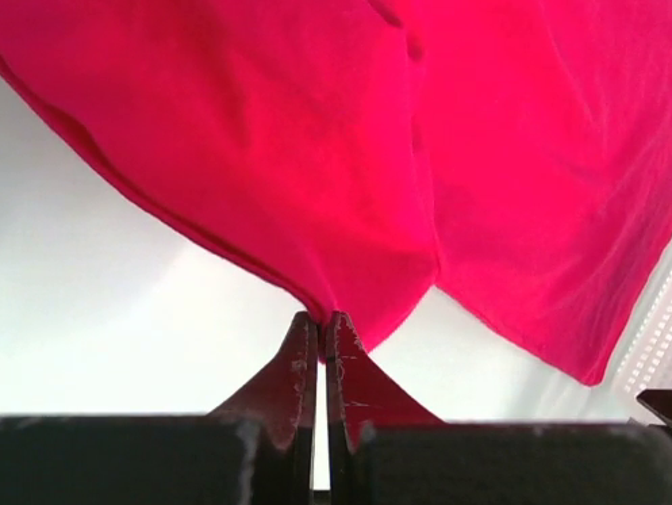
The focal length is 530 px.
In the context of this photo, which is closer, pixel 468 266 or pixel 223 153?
pixel 223 153

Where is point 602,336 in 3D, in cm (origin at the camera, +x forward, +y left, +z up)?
(53.6, -27.1, -8.5)

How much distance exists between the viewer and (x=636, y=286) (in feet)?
1.80

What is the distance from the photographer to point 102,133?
0.525 feet

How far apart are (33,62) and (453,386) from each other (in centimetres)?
32.9

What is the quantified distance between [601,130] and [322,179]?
0.845 ft

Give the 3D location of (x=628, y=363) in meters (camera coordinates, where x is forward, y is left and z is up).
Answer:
(0.626, -0.347, -0.132)

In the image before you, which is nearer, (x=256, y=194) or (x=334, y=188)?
(x=256, y=194)

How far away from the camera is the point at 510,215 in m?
0.34

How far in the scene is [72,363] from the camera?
19.3 centimetres

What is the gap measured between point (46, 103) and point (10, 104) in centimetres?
1.0

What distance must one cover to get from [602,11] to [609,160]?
0.362ft

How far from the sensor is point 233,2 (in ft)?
0.55

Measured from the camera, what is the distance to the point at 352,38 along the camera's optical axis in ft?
0.65

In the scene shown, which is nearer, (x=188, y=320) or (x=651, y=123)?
(x=188, y=320)

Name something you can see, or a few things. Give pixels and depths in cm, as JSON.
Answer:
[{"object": "cloth", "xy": [298, 133], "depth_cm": 19.9}]

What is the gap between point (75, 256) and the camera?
0.18 meters

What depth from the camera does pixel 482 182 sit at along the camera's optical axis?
308 mm
